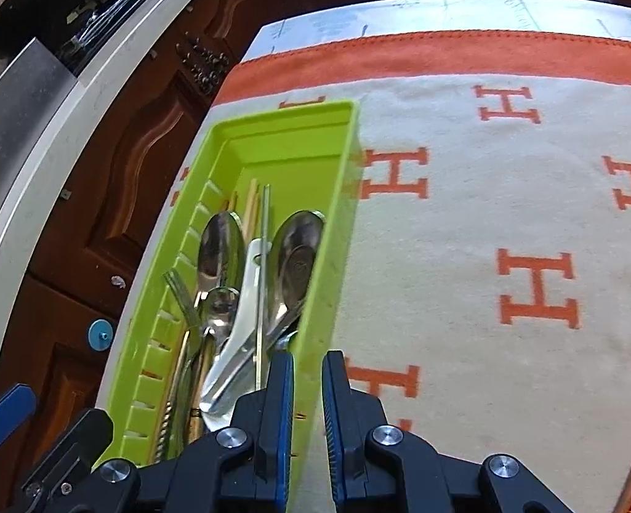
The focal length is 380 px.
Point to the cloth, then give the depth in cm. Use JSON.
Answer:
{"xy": [534, 219], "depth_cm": 19.9}

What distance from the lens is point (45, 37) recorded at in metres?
0.45

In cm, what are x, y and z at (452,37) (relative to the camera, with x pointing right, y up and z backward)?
(13.1, 20.9, -30.0)

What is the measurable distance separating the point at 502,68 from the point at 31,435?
569mm

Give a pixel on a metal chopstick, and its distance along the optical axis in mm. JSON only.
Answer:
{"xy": [263, 281], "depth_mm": 220}

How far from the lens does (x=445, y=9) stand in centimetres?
33.6

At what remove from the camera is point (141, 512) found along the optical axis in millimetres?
59

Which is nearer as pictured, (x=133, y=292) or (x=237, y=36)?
(x=133, y=292)

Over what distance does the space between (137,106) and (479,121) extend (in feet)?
1.32

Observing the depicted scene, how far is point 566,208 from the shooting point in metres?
0.19

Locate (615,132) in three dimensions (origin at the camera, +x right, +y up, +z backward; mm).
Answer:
(220, 93, -200)

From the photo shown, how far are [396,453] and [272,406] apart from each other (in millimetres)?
35

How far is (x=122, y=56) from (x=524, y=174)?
0.44m

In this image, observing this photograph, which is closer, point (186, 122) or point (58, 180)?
point (58, 180)

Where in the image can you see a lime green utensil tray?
(337,170)

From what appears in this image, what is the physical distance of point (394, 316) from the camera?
0.20 meters

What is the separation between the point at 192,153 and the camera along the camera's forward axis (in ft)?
1.14

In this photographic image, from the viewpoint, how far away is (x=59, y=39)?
47.6 cm

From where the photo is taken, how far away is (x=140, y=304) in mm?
214
